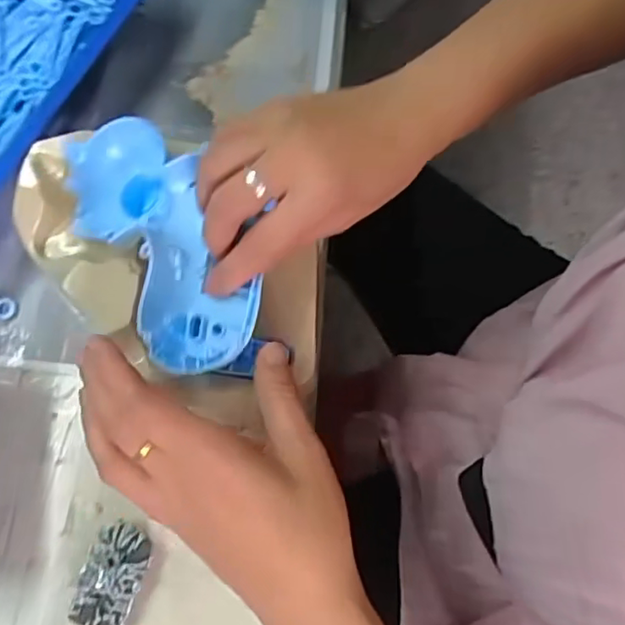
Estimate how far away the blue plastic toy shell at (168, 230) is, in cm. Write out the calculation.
Opposite edges: (101, 127), (228, 367)
True size ~ 15.2 cm
Size in pixels = sqrt((228 - 101)**2 + (367 - 127)**2) = 272 px
Focal length ~ 590 px
Distance = focal length * true size / size in pixels = 590 * 15.2 / 272 = 33.0 cm
